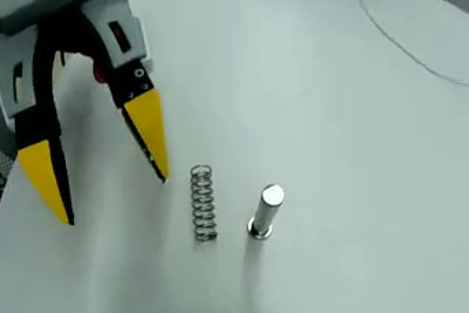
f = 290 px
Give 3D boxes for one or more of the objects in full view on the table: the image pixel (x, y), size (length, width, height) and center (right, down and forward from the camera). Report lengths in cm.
- silver metal pin: [272, 198]; [1.2, 1.2, 5.8]; [1.7, 3.6, 16.9] cm

